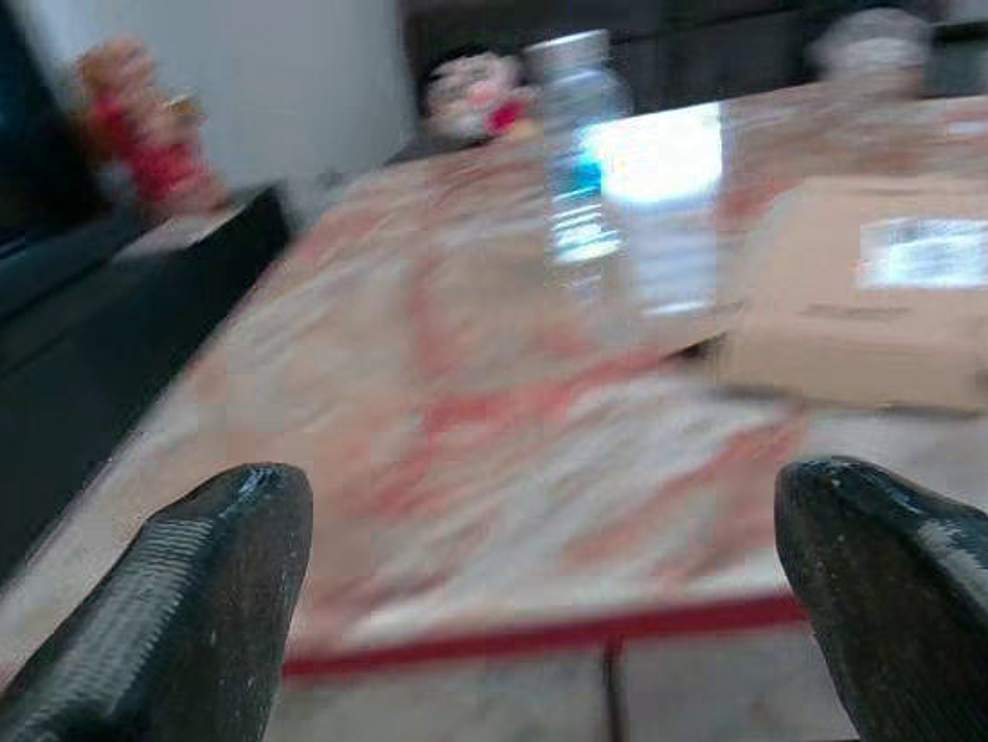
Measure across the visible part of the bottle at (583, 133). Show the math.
True size: about 13.8 cm
Endpoints: (572, 35), (598, 257)
Apparent size = sqrt((598 - 572)^2 + (257 - 35)^2) = 224 px
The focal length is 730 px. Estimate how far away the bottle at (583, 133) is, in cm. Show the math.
Depth = focal length * true size / apparent size = 730 * 13.8 / 224 = 45.0 cm
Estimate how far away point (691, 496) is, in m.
0.266
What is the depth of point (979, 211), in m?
0.423
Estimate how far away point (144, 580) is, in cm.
6.5
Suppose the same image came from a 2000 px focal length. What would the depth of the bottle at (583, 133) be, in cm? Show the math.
Depth = focal length * true size / apparent size = 2000 * 13.8 / 224 = 123.2 cm
